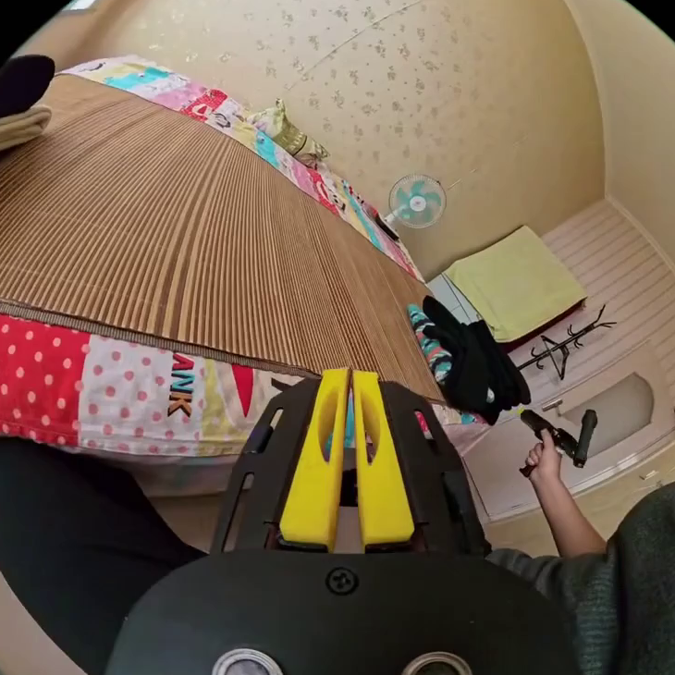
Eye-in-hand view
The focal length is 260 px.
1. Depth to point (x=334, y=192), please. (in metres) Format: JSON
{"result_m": 1.48}
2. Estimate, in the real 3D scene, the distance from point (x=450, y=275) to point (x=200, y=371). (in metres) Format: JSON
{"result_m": 3.04}
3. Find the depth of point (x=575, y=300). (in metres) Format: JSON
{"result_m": 1.97}
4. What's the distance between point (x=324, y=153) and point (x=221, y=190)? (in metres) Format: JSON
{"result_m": 1.31}
